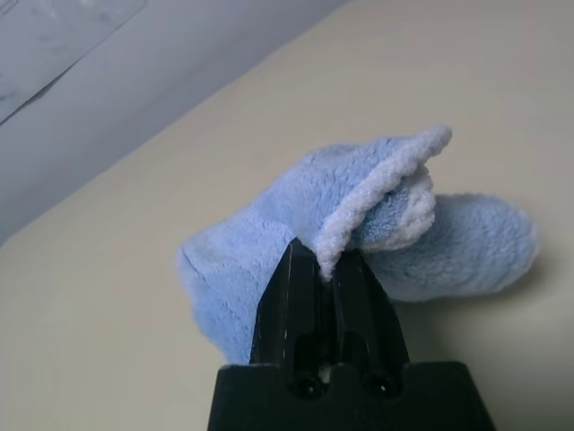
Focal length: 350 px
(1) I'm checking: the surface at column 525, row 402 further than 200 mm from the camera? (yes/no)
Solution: No
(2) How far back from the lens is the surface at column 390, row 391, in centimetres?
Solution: Approx. 6.7 cm
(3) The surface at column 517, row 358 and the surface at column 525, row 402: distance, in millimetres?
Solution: Approx. 19 mm
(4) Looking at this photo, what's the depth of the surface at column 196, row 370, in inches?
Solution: Approx. 10.0 in
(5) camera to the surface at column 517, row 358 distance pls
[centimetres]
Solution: Approx. 15.9 cm
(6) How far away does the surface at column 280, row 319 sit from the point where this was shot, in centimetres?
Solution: Approx. 8.6 cm
